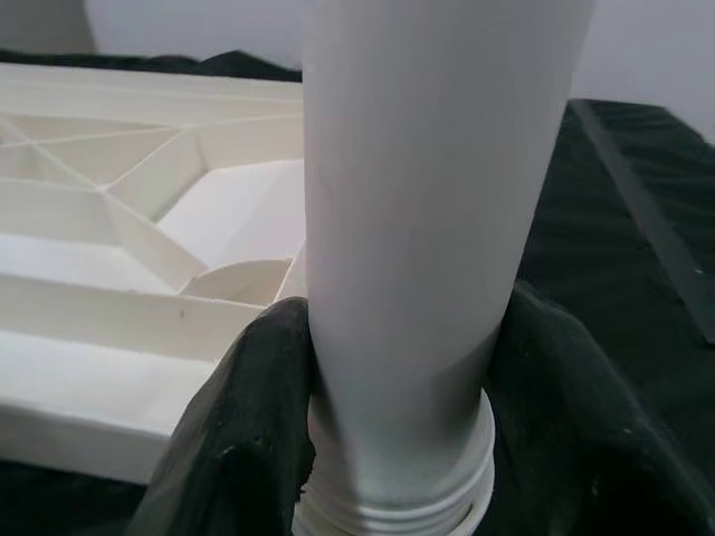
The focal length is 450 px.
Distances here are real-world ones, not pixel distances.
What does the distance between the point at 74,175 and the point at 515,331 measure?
9.71 inches

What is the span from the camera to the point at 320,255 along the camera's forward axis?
0.230 feet

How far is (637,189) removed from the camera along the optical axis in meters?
0.315

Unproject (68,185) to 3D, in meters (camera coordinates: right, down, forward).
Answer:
(-0.154, -0.042, 0.241)

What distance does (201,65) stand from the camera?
1.530 feet

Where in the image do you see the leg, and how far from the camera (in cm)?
[436, 223], 6.1 cm

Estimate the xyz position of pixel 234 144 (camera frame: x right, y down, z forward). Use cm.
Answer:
(-7.3, -7.3, 27.2)

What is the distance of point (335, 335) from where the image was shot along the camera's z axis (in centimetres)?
7.3

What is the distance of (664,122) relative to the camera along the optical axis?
1.382 feet

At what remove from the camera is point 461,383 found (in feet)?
0.245

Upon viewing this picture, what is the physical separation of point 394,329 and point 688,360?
177mm

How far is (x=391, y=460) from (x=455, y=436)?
0.012 m

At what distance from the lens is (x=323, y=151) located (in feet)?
0.210

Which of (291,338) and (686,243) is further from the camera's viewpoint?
(686,243)

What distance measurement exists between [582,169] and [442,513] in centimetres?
32.3

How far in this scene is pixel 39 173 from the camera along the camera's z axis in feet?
0.787

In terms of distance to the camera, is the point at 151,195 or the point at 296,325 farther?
the point at 151,195

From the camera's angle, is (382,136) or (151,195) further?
(151,195)
